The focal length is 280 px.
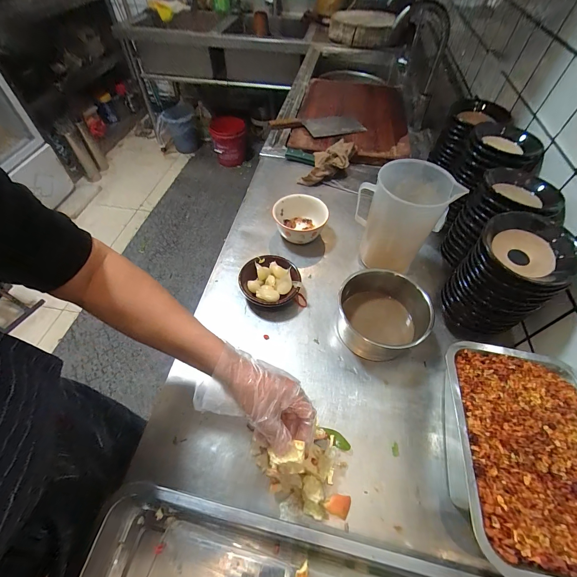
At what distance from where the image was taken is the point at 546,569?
0.904ft

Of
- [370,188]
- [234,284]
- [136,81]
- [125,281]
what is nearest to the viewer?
[125,281]

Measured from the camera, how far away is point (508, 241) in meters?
0.430

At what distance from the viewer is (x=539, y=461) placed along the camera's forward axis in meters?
0.328

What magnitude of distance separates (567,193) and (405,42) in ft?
3.771

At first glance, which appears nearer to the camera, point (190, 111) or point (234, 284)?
point (234, 284)

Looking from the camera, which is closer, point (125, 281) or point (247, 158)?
point (125, 281)

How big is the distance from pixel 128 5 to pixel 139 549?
2.688 metres

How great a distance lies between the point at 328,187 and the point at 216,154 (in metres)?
1.664

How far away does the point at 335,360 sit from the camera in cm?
50.8

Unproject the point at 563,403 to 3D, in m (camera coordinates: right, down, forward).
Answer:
(0.358, 0.150, 0.371)

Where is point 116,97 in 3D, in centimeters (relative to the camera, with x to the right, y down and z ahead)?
(-133.7, -148.4, 221.4)

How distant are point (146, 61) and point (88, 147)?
2.255ft

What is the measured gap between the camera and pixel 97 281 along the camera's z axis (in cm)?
31.8

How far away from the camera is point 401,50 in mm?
1322

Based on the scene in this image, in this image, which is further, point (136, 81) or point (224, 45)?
point (136, 81)

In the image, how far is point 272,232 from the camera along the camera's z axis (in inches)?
27.19

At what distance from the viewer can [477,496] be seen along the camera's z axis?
0.311m

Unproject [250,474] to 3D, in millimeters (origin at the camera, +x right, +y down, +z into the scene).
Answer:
(-54, 264, 404)

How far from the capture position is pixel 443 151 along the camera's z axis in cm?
70.7

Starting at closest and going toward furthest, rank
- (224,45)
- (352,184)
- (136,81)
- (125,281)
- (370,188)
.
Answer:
(125,281), (370,188), (352,184), (224,45), (136,81)

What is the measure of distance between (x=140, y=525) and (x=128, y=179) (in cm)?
232.6

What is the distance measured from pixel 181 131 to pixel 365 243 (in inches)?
81.53
